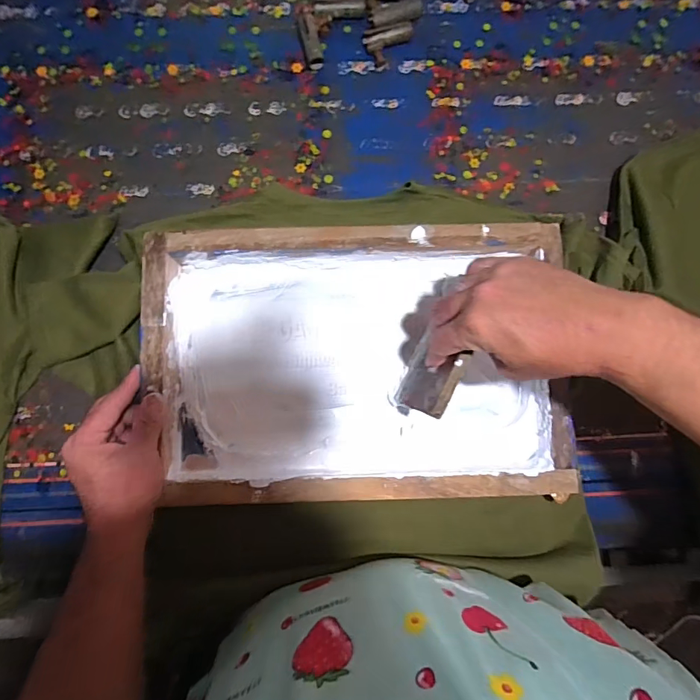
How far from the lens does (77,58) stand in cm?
51.6

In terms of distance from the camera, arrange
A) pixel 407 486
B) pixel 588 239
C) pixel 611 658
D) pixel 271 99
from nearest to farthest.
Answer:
pixel 611 658 < pixel 407 486 < pixel 588 239 < pixel 271 99

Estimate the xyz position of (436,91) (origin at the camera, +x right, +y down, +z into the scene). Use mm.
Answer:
(105, -315, 526)

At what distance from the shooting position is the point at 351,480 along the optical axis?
41.9 cm

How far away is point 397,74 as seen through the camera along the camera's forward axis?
528 mm

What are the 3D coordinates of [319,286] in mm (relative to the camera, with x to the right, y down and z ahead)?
(-34, -71, 487)

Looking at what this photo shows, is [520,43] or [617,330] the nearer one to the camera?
[617,330]

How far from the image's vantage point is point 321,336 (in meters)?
0.47

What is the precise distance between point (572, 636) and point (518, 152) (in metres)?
0.49

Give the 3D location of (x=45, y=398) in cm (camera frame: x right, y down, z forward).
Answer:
(-33.7, 5.3, 47.8)

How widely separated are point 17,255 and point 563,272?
0.55 metres

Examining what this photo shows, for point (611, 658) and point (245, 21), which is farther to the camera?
point (245, 21)

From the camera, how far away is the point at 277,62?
526 millimetres

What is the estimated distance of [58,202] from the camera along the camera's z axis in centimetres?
49.8

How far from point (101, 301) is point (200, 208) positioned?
15.2 cm

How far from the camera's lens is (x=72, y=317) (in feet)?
1.46

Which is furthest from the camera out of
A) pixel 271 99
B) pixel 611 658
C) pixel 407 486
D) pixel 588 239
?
pixel 271 99

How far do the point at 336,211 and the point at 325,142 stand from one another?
0.11 metres

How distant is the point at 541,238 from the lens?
0.44 metres

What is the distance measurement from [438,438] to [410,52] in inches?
18.32

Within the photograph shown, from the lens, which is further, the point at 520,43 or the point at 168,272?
the point at 520,43

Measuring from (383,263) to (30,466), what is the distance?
17.62 inches

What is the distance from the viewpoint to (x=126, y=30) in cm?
51.8
